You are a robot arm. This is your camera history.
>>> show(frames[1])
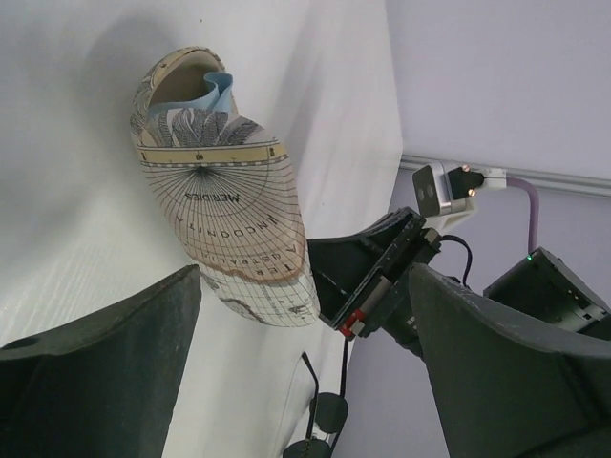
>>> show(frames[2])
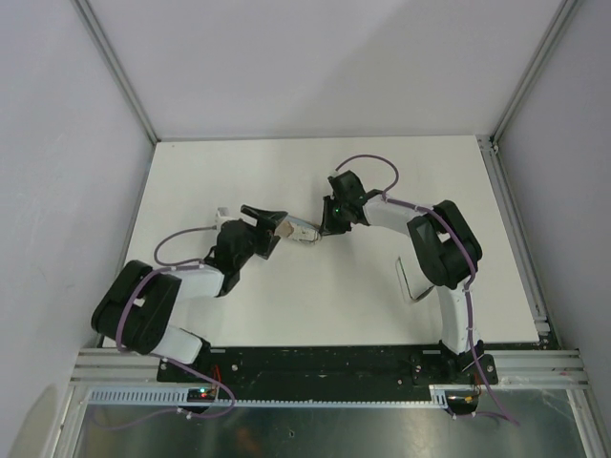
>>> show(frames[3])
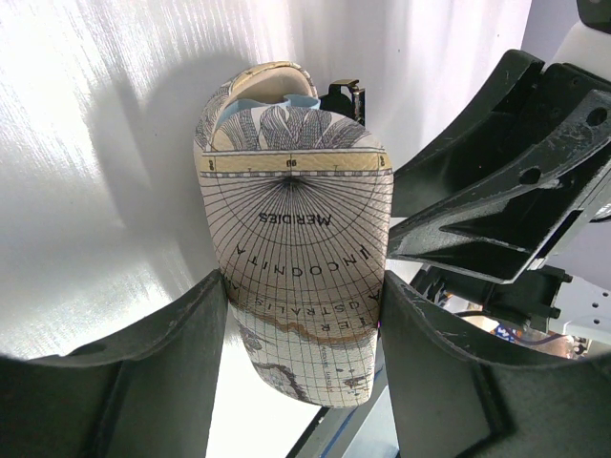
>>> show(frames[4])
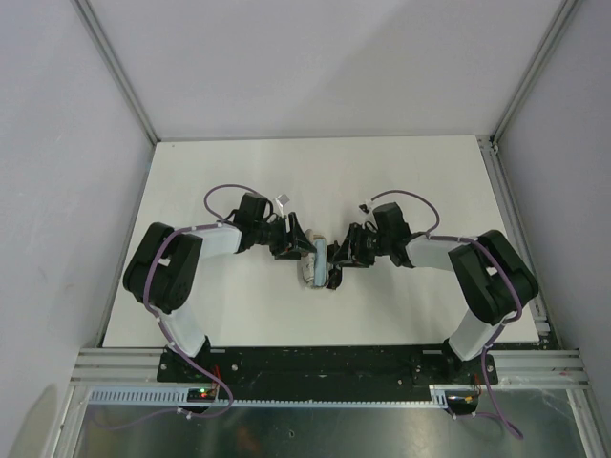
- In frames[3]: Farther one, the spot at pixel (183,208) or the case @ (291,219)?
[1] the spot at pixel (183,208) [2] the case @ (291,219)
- 1
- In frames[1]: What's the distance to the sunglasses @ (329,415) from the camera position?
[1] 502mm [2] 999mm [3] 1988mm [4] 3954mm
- 1
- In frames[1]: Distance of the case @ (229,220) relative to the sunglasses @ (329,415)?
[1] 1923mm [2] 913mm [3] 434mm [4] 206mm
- 3
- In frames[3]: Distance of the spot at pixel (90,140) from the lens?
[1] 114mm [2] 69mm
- 1
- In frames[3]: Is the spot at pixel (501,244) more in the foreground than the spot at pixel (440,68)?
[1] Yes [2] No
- 1
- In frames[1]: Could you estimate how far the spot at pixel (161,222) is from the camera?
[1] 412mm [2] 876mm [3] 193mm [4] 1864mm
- 3
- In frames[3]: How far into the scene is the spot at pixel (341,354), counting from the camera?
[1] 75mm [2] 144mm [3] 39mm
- 2
